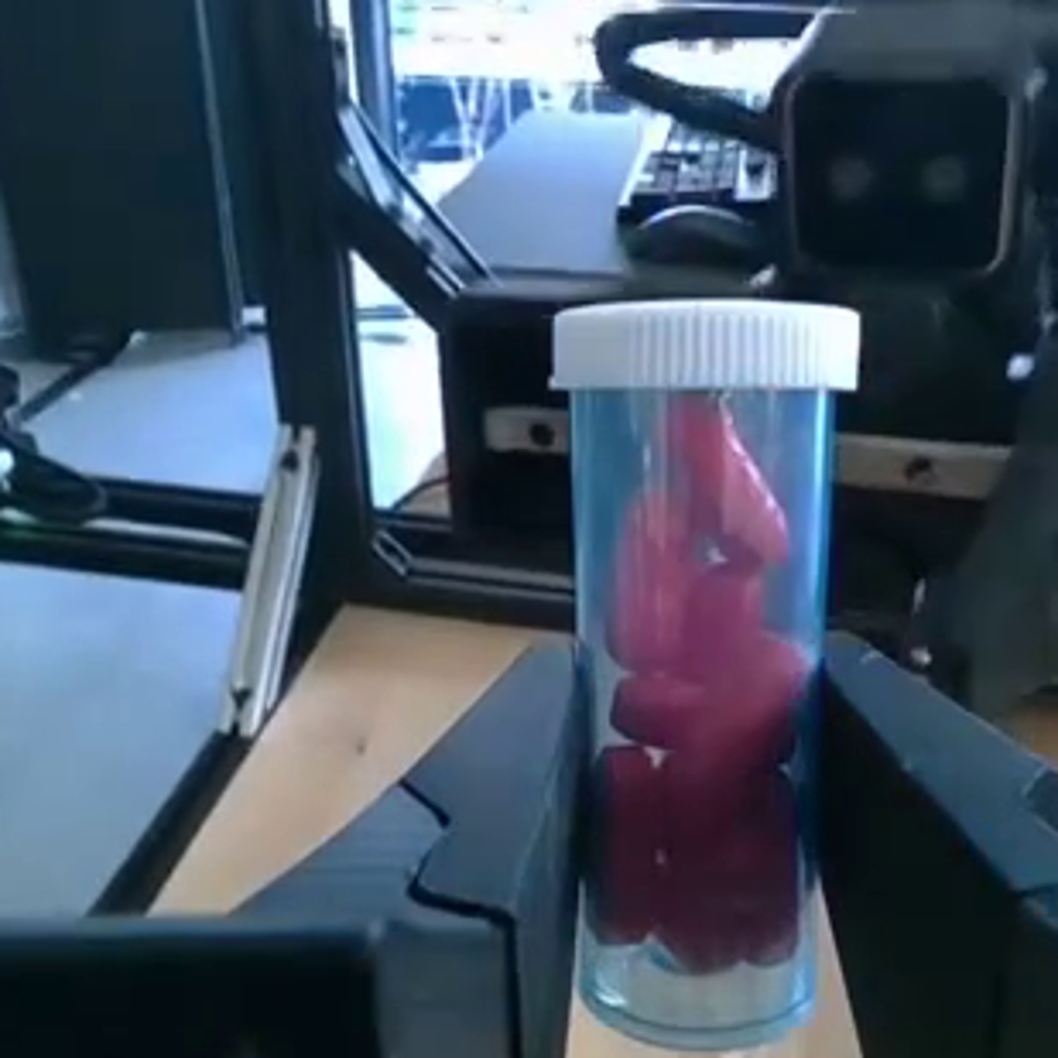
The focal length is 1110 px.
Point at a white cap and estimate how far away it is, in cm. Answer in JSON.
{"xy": [648, 344], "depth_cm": 9.1}
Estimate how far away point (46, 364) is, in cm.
313.1
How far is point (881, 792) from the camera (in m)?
0.079
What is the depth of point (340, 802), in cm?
48.7
